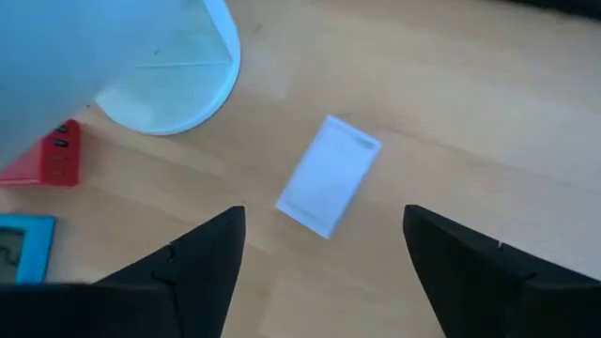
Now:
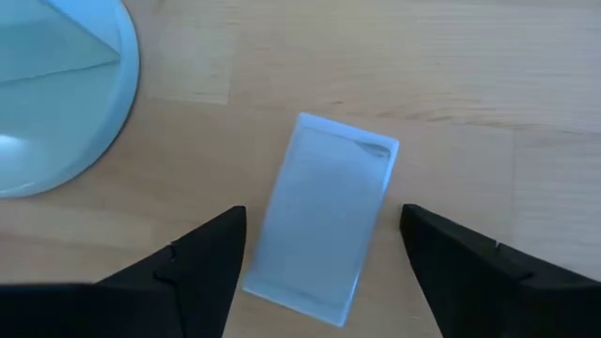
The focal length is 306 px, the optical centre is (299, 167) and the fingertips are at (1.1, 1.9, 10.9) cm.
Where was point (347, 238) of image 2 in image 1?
[340, 191]
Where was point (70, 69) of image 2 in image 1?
[203, 64]
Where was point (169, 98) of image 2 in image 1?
[253, 90]
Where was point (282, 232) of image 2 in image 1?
[303, 180]
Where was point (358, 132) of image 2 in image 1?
[359, 133]
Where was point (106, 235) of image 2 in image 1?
[202, 166]
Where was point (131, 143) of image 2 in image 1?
[226, 114]
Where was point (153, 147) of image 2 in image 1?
[238, 119]
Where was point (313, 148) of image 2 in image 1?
[332, 136]
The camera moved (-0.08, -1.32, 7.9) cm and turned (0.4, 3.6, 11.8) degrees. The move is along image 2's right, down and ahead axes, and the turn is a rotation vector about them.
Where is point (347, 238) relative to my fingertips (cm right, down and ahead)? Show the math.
Same point in image 1: (340, 191)
Lens distortion: small
Without the rotation = (340, 191) rotated by (-0.4, -3.6, -11.8) degrees = (325, 186)
Parallax in y = 186 - 238 = -52 px
Pixels from centre = 186 - 167 = 19 px
Depth = (focal length × move down - pixels from centre × move ahead) / parallax = (306 × (-1.32) - 19 × 7.9) / (-52) = (-403.92 - 150.1) / (-52) = -554.02 / (-52) = 10.7 cm
Right of the camera = (x - centre x) × depth / focal length = (347 - 299) × 10.7 / 306 = 1.7 cm
Down from the camera = (y - centre y) × depth / focal length = (238 - 167) × 10.7 / 306 = 2.5 cm
Offset = (right, down, depth) - fingertips = (1.7, 2.5, 10.7) - (1.1, 1.9, 10.9) = (0.6, 0.6, -0.2) cm
Would closing now pinch that exact spot? yes
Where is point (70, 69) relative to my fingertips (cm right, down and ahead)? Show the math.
Same point in image 1: (203, 64)
Lens distortion: small
Without the rotation = (203, 64) rotated by (-0.4, -3.6, -11.8) degrees = (162, 88)
Parallax in x = 162 - 70 = 92 px
Pixels from centre = 162 - 299 = -137 px
Depth = (focal length × move right - pixels from centre × move ahead) / parallax = (306 × (-0.08) - (-137) × 7.9) / 92 = (-24.48 - (-1082.3)) / 92 = 1057.82 / 92 = 11.5 cm
Right of the camera = (x - centre x) × depth / focal length = (70 - 299) × 11.5 / 306 = -8.6 cm
Down from the camera = (y - centre y) × depth / focal length = (69 - 167) × 11.5 / 306 = -3.7 cm
Offset = (right, down, depth) - fingertips = (-8.6, -3.7, 11.5) - (1.1, 1.9, 10.9) = (-9.7, -5.6, 0.6) cm
Would closing now pinch that exact spot? no
